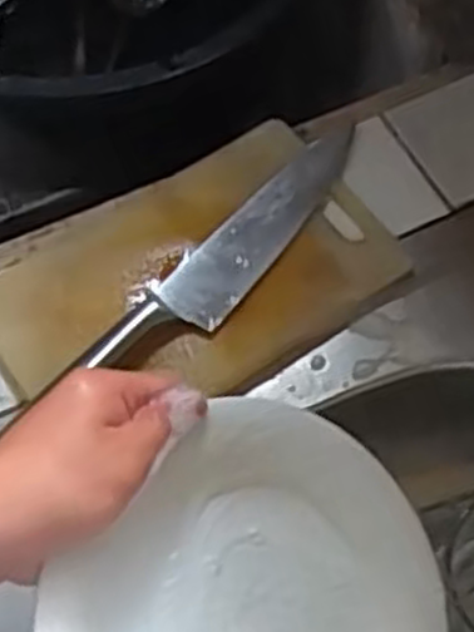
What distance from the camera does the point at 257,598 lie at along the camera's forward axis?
459mm

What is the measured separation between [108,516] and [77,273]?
0.794ft

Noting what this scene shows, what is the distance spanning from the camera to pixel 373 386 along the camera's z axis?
0.587 m

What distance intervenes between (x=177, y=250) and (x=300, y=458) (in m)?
0.186

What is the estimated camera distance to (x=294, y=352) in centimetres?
58.4

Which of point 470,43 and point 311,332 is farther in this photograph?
point 470,43

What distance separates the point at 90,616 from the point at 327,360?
23.7 centimetres

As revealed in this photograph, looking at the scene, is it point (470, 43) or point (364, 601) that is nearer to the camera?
point (364, 601)

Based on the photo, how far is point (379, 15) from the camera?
0.777 m

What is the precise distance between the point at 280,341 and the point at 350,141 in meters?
0.172

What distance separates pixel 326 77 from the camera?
815mm

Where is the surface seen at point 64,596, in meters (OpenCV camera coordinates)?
(-0.070, 0.114, 0.403)

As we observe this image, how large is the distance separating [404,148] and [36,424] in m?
0.366

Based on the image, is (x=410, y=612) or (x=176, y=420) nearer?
(x=176, y=420)

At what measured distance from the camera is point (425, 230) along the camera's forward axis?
0.631m

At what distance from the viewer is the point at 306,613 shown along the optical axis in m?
0.464

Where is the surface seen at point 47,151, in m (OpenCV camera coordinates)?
(-0.170, -0.148, 0.859)

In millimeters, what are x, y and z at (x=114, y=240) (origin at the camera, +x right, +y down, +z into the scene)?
(-79, -49, 622)

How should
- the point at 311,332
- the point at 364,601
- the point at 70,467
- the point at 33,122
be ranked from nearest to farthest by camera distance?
the point at 70,467
the point at 364,601
the point at 311,332
the point at 33,122

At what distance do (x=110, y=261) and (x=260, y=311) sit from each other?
10.3cm

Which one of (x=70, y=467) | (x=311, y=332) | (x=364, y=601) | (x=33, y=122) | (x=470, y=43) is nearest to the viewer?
(x=70, y=467)

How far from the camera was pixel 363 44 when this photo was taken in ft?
2.594

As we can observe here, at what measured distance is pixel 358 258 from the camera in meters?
0.606
